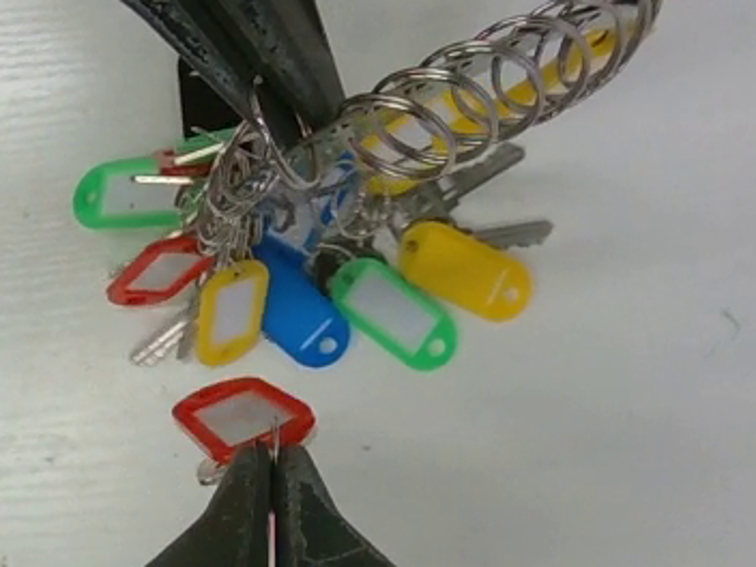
Q1. If the red tag @ column 168, row 263 stays put and the yellow tag @ column 445, row 263 is nudged so they separate, which way is the yellow tag @ column 445, row 263 nudged, right or left, as the camera sees it?
A1. Right

Q2. From the camera's view, would pushing the red tag @ column 168, row 263 on its left side make it slide toward the yellow tag @ column 445, row 263?
A2. Yes

